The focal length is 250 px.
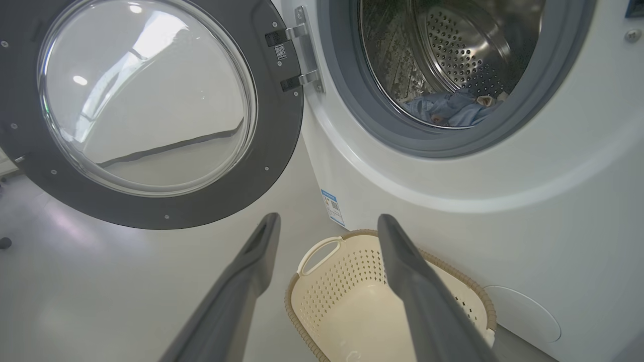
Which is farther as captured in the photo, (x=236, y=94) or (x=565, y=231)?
(x=236, y=94)

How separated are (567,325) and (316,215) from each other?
0.644 m

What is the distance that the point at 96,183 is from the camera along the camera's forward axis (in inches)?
15.82

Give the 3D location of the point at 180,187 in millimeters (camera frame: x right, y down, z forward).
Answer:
(-252, -21, 448)

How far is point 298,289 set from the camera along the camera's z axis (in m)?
0.465

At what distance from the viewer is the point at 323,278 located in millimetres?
507

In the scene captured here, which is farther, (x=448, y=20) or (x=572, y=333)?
(x=448, y=20)

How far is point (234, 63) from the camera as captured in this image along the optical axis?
41.0 cm

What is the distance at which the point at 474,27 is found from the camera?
546mm

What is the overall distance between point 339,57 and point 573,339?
544 mm

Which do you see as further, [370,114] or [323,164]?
[323,164]

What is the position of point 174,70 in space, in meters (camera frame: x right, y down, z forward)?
(-0.223, -0.199, 0.378)

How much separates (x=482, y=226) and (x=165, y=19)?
534 millimetres

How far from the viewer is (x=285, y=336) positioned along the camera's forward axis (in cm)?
50.8

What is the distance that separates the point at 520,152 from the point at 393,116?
0.230m

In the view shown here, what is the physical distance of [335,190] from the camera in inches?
24.85

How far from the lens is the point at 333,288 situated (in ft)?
1.750
